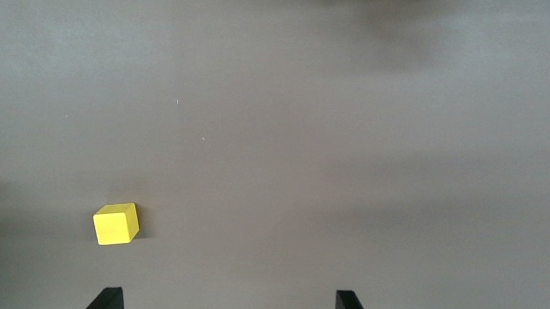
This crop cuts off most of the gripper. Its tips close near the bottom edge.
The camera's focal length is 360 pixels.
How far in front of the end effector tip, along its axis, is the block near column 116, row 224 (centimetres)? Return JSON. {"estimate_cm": 37.1}
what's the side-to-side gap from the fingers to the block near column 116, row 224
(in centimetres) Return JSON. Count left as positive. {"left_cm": 19.6}
